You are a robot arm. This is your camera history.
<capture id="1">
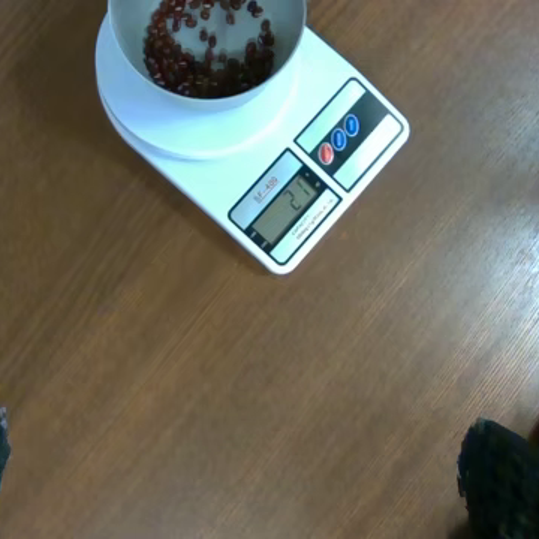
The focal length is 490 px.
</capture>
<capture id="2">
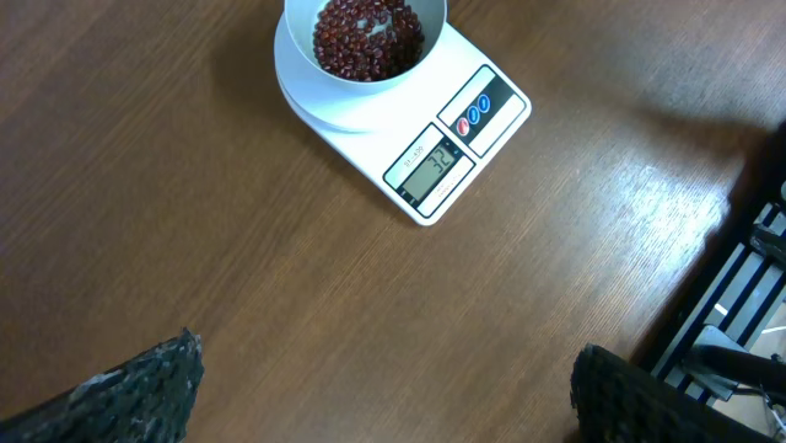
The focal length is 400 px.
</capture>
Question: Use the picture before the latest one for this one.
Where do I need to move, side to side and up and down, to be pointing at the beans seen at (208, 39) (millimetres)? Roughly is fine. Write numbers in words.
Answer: left by twenty-three millimetres, then up by sixty-eight millimetres

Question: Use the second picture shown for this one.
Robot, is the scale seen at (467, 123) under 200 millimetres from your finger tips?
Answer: no

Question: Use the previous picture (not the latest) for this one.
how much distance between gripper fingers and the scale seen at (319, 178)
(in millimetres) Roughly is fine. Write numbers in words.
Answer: two hundred eighty-five millimetres

